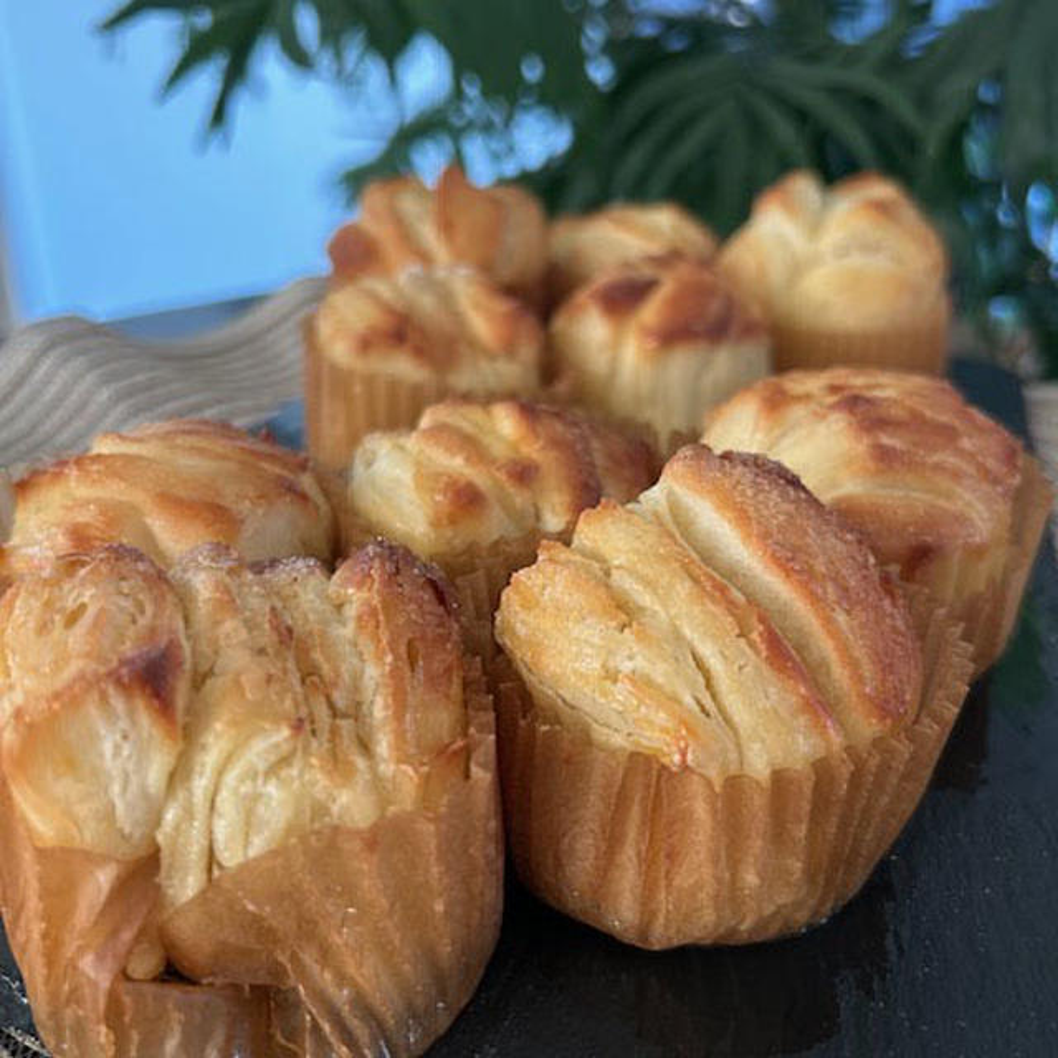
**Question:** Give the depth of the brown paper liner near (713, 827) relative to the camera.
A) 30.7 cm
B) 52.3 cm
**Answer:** A

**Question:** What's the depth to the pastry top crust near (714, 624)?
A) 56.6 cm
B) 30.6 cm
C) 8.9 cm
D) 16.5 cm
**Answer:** B

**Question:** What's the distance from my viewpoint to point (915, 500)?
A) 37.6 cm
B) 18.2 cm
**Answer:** A

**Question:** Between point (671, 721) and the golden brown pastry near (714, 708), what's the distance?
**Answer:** 0.7 cm

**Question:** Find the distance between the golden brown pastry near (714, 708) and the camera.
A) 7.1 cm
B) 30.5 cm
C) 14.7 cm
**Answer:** B

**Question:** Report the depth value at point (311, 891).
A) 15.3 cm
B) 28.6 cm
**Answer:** B

